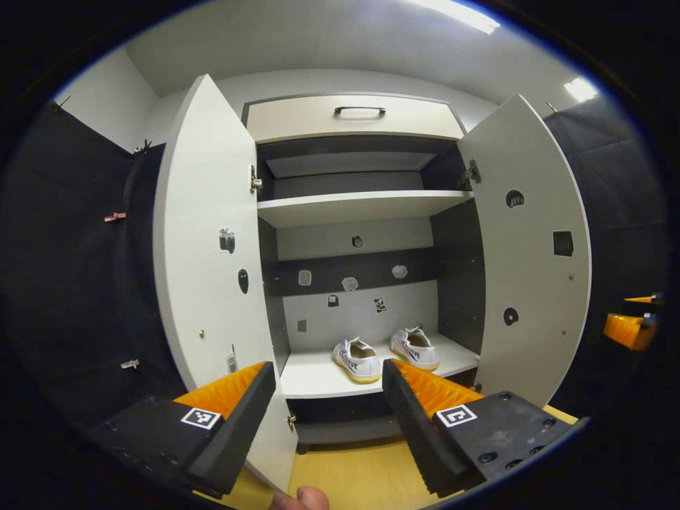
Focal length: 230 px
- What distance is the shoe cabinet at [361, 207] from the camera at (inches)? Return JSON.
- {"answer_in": 20.3}
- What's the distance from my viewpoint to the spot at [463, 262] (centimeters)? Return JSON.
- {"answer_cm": 53.1}
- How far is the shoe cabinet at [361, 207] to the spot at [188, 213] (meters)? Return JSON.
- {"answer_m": 0.399}
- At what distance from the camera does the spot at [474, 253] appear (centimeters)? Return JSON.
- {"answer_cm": 47.4}
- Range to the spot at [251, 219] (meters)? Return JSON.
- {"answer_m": 0.367}
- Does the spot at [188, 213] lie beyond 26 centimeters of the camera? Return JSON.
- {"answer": false}
